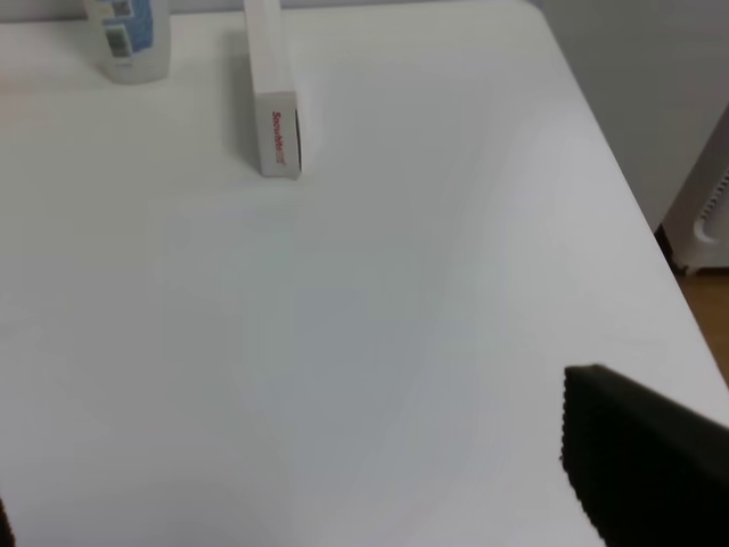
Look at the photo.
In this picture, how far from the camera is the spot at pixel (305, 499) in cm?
35.1 cm.

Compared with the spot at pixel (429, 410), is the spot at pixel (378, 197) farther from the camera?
Yes.

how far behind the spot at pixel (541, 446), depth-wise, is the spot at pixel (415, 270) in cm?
7.2 cm.

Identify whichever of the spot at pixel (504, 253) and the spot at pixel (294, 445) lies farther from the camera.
The spot at pixel (504, 253).

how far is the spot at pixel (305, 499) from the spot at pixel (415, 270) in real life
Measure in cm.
16.1 cm.

